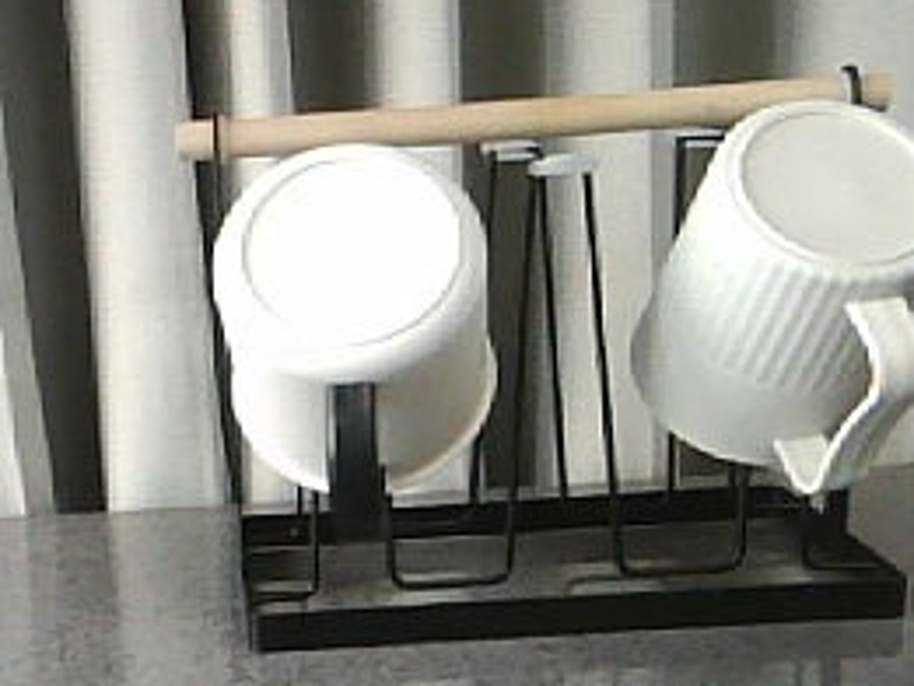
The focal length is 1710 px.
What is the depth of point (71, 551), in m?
0.73
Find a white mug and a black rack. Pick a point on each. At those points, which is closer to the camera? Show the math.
White mug: at (779, 355), depth ≈ 55.0 cm
Black rack: at (709, 547), depth ≈ 65.7 cm
Comparison: 55.0 < 65.7
Closer: white mug
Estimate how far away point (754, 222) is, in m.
0.53
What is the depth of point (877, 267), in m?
0.52
